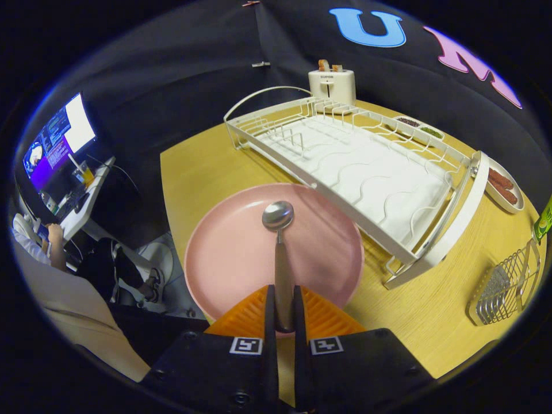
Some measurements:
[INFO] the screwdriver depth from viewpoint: No screwdriver in this image.
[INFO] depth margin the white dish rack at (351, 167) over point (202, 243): 0.071 meters.
